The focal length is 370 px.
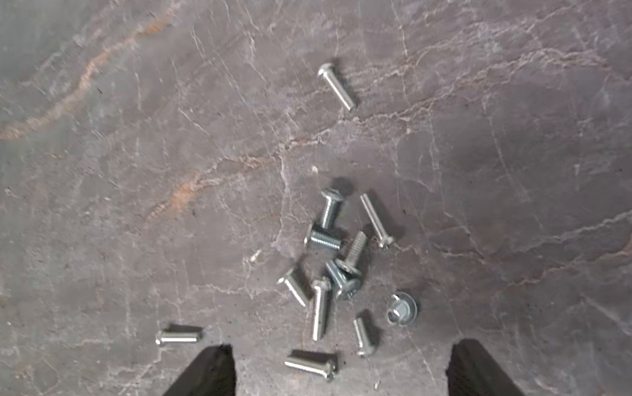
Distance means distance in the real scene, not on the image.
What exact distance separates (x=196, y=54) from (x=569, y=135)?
0.186 metres

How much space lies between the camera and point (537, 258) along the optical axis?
13.1 cm

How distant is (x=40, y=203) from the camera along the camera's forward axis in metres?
0.251

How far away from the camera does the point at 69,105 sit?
0.818 feet

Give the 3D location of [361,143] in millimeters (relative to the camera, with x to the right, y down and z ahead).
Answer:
(20, -23, 162)

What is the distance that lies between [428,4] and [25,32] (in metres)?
0.295

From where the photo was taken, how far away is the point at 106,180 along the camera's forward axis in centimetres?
22.8

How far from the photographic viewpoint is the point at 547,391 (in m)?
0.128

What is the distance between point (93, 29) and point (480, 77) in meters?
0.245

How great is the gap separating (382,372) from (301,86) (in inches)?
4.80

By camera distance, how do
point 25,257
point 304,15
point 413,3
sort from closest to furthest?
1. point 413,3
2. point 304,15
3. point 25,257

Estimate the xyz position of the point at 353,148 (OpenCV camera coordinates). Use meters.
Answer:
(0.017, -0.021, 0.164)

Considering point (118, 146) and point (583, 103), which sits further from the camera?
point (118, 146)

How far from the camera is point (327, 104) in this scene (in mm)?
171

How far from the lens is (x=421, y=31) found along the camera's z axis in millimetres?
154

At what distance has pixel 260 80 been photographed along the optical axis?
188 millimetres

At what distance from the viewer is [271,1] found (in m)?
0.189

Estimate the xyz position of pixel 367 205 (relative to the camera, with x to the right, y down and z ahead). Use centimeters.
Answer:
(2.2, 0.2, 15.5)

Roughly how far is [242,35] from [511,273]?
0.543 feet

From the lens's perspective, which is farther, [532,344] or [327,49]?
[327,49]

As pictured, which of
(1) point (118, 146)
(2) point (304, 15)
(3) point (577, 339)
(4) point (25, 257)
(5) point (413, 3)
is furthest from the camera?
(4) point (25, 257)

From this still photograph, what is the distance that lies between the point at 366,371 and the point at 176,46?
0.188 m
